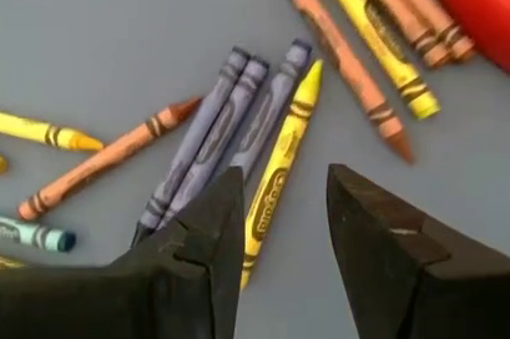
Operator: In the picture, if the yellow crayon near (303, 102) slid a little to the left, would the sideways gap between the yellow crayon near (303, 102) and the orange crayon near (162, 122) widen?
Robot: No
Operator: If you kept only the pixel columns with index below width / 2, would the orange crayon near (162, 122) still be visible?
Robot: Yes
